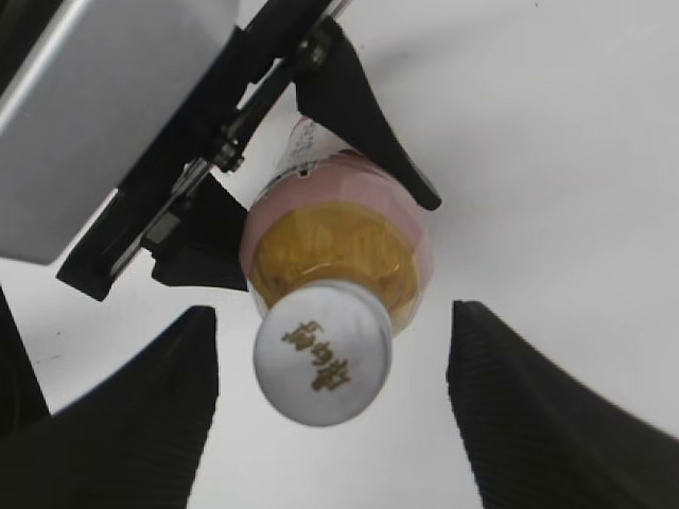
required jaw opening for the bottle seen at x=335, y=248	0.060 m
